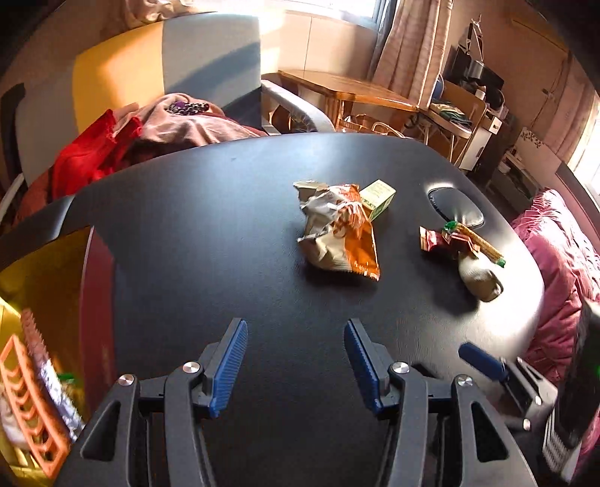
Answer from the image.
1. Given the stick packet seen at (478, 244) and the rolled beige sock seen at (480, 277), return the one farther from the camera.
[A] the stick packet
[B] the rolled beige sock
A
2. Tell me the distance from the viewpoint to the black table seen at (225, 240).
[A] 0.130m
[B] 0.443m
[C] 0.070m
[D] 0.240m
D
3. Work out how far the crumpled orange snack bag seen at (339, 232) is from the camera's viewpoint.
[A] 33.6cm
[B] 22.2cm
B
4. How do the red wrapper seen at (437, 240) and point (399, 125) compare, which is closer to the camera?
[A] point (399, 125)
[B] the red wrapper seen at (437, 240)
B
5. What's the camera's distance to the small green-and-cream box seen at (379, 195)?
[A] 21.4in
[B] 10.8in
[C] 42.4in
B
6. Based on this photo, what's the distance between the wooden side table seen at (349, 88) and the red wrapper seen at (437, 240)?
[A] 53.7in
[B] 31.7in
B
